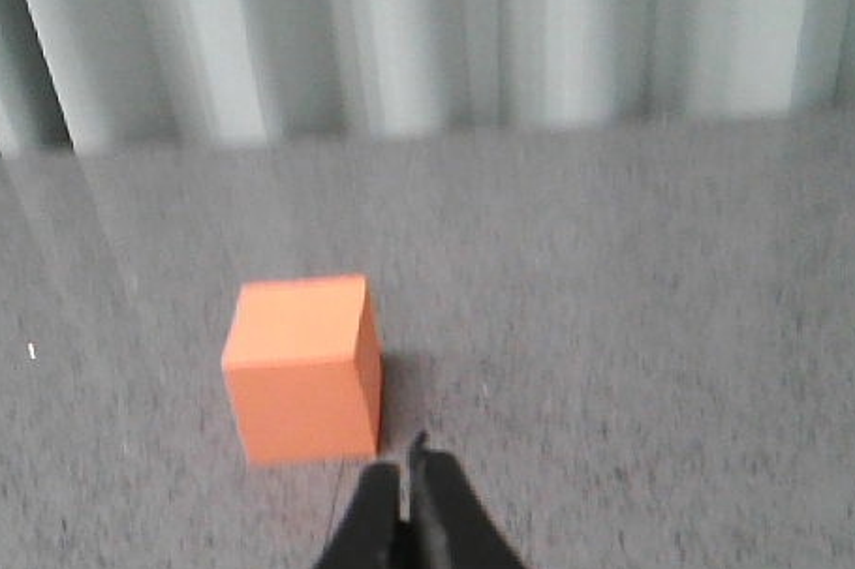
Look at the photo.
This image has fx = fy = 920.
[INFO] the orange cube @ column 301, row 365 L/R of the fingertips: left
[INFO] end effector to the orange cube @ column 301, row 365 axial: 25.6 cm
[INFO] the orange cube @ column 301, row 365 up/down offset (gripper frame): down: 10.4 cm
